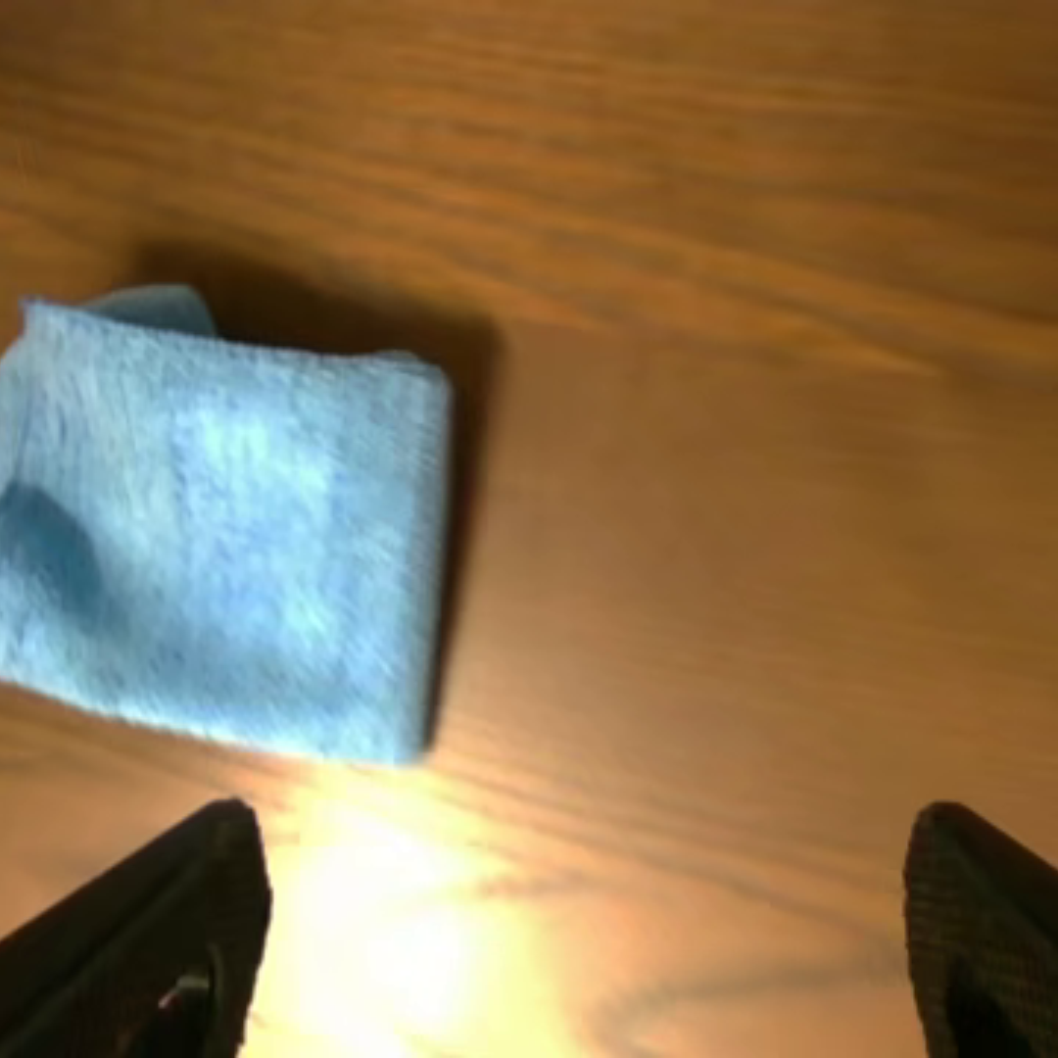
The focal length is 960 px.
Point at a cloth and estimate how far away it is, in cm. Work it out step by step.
Position in the image: (192, 586)
Opposite edges: (170, 731), (249, 348)
Size in the image = √((249 - 170)² + (731 - 348)²) = 391 px
Real size ≈ 12.4 cm
Distance from the camera = focal length · real size / size in the image = 960 · 12.4 / 391 = 30.4 cm
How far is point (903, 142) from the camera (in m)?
0.302
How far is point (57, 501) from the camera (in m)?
0.311
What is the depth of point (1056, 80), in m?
0.296
